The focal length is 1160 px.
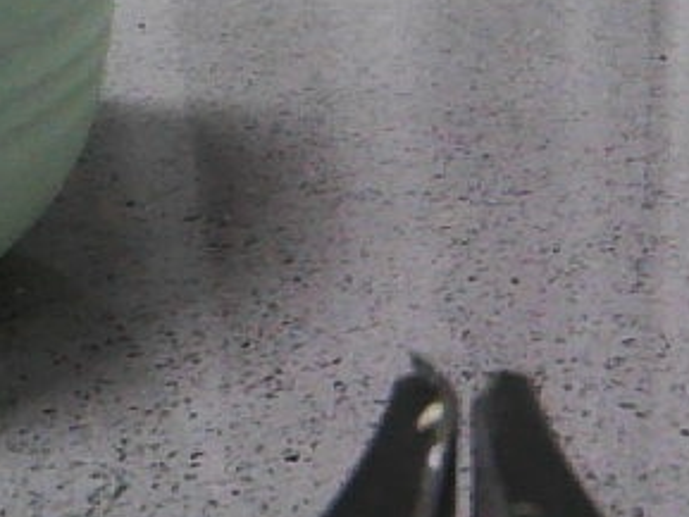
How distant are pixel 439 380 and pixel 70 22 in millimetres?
117

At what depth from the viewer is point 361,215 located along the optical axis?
1.154 ft

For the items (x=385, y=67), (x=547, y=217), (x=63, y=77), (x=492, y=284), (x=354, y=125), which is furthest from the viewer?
(x=385, y=67)

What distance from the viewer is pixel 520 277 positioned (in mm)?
313

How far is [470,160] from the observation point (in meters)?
0.379

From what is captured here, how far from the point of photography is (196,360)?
0.959ft

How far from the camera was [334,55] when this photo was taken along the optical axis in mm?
473

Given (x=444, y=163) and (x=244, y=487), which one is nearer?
(x=244, y=487)

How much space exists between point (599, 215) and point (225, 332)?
0.380 feet

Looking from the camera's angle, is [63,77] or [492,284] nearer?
[63,77]

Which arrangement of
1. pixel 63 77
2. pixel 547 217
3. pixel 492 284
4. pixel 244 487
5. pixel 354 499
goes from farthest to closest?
pixel 547 217 > pixel 492 284 > pixel 63 77 > pixel 244 487 > pixel 354 499

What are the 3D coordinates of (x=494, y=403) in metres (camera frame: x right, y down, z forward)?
(0.014, 0.013, 0.110)

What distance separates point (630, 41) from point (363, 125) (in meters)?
0.132

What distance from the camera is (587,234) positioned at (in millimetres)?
331

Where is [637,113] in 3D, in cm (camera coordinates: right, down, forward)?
(10.3, -5.1, 40.2)

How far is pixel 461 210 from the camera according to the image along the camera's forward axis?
1.143ft

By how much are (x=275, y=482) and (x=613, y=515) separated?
7.0cm

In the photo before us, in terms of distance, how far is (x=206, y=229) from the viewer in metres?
0.350

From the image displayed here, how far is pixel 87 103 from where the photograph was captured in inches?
11.56

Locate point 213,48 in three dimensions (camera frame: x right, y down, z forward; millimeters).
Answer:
(-55, -88, 491)

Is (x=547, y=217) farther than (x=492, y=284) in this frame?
Yes

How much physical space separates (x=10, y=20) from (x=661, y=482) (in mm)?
164

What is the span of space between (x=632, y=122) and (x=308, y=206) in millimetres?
121
